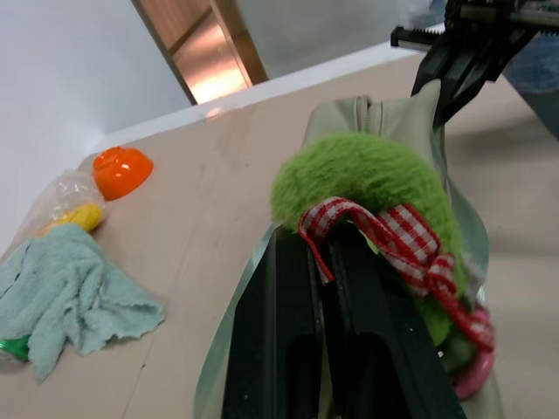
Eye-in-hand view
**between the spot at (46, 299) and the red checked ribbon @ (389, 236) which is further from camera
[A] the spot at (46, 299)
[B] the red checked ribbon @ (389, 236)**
[A] the spot at (46, 299)

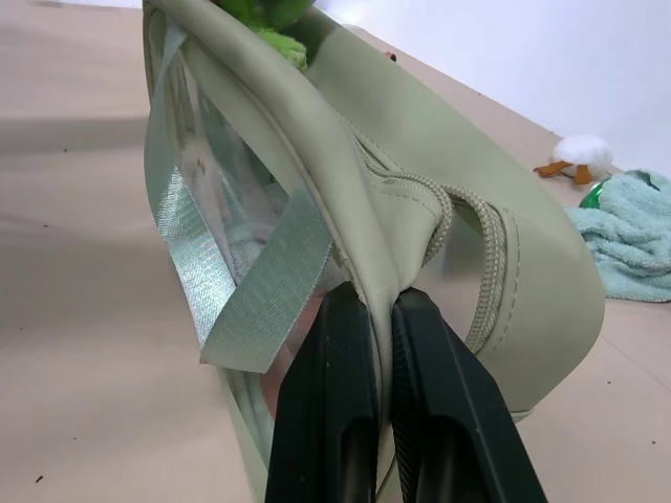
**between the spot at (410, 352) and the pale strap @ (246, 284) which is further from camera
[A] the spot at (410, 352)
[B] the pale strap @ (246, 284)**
[B] the pale strap @ (246, 284)

